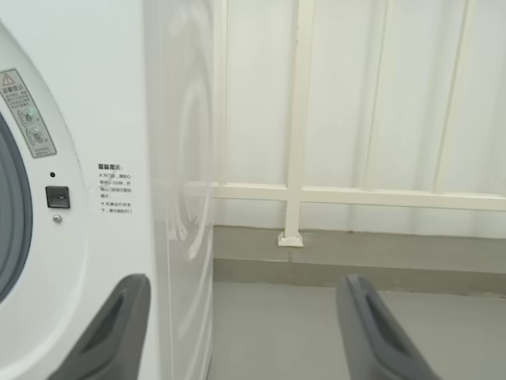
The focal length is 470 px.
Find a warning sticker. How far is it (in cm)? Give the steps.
Pixel: (9, 84)
Endpoints: (3, 71), (47, 155)
Span in pixels = sqrt((47 - 3)**2 + (155 - 71)**2) = 95 px
Real span ~ 8.2 cm
Depth = focal length * real span / span in pixels = 470 * 8.2 / 95 = 40.6 cm
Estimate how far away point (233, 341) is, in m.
0.98
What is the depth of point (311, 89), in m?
1.24
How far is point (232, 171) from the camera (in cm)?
129.4
